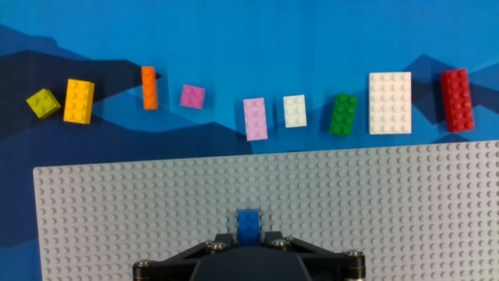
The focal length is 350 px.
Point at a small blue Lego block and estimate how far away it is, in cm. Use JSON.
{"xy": [248, 218], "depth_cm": 27.4}
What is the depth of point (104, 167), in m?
0.282
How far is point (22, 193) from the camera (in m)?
0.283
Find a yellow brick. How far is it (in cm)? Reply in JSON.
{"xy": [79, 94], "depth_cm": 27.1}
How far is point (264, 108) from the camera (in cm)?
27.5
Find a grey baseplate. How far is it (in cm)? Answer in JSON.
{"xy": [398, 202], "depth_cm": 28.6}
